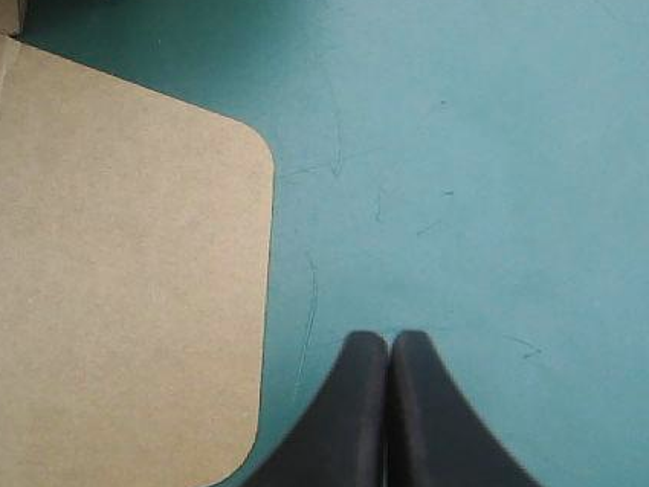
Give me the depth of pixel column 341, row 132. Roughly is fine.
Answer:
28 cm
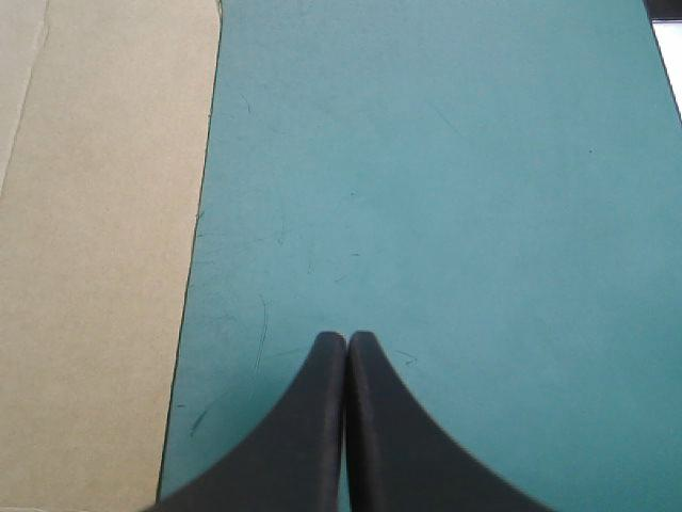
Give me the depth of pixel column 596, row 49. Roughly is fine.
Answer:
35 cm
